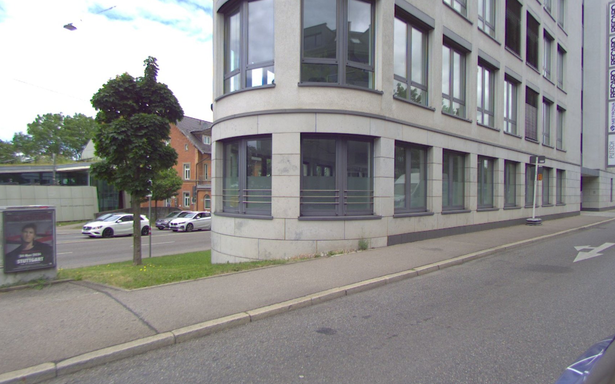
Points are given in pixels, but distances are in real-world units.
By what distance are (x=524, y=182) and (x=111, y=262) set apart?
57.9ft

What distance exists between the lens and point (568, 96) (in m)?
21.8

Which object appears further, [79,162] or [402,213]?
[79,162]

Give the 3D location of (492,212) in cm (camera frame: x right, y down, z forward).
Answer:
(714, 77, 1413)

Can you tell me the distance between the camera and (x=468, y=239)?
10.7 m

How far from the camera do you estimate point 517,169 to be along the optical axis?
16856mm

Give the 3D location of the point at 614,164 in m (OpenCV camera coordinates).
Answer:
(26.98, -2.32, 32.63)

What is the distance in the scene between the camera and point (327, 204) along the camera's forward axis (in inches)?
350

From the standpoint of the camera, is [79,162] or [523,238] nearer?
[523,238]

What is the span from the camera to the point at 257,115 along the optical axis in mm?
8784

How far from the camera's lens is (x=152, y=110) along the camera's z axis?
11.7 m

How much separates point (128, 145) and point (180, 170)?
111ft

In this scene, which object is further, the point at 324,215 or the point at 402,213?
the point at 402,213

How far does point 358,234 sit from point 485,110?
874 centimetres

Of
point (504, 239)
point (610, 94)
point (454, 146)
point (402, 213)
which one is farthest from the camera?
point (610, 94)

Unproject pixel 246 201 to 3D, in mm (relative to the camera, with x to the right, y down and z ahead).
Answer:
(-1593, 238, 9244)

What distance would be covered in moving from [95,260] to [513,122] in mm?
19175

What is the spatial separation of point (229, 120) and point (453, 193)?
7925mm

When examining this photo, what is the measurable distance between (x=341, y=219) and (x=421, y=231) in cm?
315

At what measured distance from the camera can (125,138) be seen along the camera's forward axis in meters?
10.7

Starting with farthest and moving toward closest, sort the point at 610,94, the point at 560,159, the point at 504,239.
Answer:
the point at 610,94 > the point at 560,159 > the point at 504,239

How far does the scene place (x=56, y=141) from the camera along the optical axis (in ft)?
174

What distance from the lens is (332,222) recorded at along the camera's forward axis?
8.63 metres
